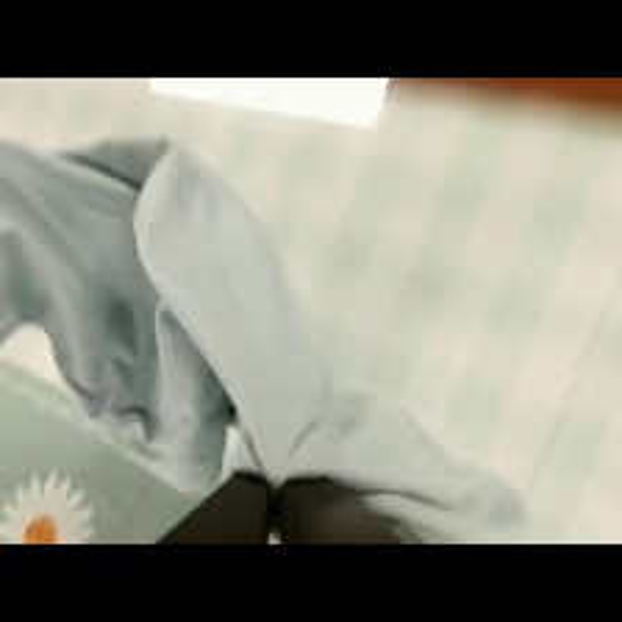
1. For this image, determine the depth of pixel (501, 123).
[A] 102.2 cm
[B] 55.9 cm
[C] 30.6 cm
[B]
2. For this image, determine the depth of pixel (409, 401).
[A] 53.1 cm
[B] 13.5 cm
[C] 26.8 cm
[D] 6.8 cm
[A]
3. For this image, determine the depth of pixel (356, 279).
[A] 92.8 cm
[B] 57.4 cm
[C] 35.4 cm
[D] 21.9 cm
[B]
